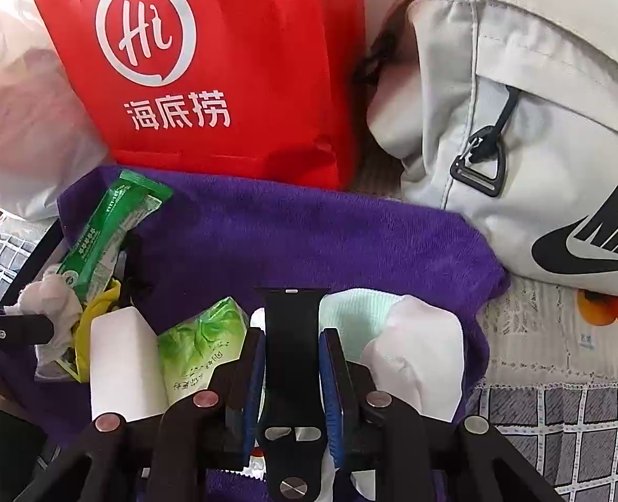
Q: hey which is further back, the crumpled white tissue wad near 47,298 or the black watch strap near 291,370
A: crumpled white tissue wad
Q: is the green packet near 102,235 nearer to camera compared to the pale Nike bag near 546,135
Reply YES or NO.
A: NO
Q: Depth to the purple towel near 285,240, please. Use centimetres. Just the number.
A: 22
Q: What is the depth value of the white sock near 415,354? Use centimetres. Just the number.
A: 11
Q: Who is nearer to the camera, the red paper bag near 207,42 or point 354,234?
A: red paper bag near 207,42
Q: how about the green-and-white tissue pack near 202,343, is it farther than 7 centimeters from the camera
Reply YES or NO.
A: YES
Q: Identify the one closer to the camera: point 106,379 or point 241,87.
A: point 106,379
